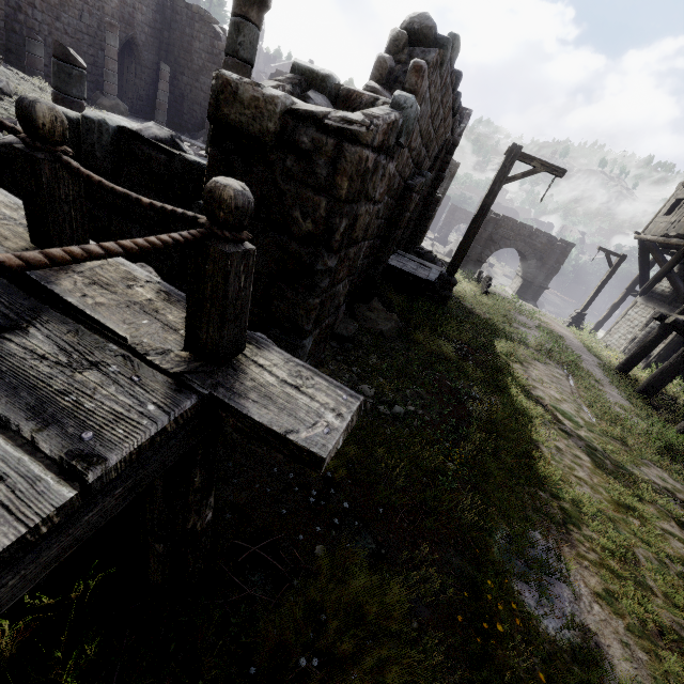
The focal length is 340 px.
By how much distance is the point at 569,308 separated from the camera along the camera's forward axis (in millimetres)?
57531

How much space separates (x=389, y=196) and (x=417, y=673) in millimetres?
6478

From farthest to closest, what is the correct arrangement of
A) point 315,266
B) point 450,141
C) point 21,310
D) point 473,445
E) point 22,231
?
point 450,141, point 473,445, point 315,266, point 22,231, point 21,310

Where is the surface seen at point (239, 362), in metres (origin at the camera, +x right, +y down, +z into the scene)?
(-0.51, 0.10, 1.69)

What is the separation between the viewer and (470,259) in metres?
28.8

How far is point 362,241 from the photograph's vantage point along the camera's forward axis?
3.94m

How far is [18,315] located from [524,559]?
4.53 meters

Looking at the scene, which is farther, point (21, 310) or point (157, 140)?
point (157, 140)

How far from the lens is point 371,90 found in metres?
4.45

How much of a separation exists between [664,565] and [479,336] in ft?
20.9

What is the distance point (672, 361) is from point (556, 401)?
598 cm

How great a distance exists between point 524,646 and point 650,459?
19.6 feet

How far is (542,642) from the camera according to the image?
9.29 ft

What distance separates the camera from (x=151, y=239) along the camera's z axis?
1.14 meters

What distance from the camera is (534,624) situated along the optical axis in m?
2.96

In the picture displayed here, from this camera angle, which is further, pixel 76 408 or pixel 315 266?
pixel 315 266

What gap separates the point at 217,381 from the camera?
5.09 feet

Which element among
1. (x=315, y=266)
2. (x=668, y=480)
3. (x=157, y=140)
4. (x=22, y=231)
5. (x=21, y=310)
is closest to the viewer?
(x=21, y=310)

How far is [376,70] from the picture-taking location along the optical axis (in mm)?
4891

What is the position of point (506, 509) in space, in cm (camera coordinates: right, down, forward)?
(196, 200, 409)

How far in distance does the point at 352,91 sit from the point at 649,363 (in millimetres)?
19400

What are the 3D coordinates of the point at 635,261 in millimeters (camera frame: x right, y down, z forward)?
(49431, -13596, 57625)

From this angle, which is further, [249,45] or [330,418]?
[249,45]
